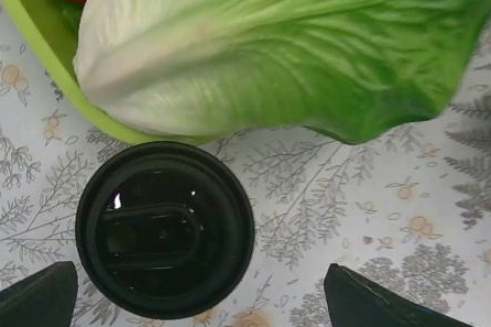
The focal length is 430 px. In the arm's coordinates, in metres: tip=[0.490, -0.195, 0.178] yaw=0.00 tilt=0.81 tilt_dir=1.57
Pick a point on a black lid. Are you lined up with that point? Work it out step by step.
Black lid: pixel (165, 229)
Going straight down, the gripper lands at: (202, 252)
Gap right in the image ≈ -0.017 m
Gap up in the image ≈ 0.011 m
Image right, in the arm's axes = (cos(yaw), sin(yaw)) = (cos(0.00), sin(0.00)) = (1.000, 0.000)
Image up, in the arm's axes = (-sin(yaw), cos(yaw)) = (0.000, 1.000)
Move = gap right × image right + gap up × image up = -0.017 × (1.000, 0.000) + 0.011 × (0.000, 1.000) = (-0.017, 0.011) m
Goal = tip + move = (0.490, -0.195) + (-0.017, 0.011) = (0.473, -0.184) m
Distance to move = √((-0.017)² + 0.011²) = 0.02025 m
Lined up (within 0.02 m)? 0.02025 ≥ 0.02, so no
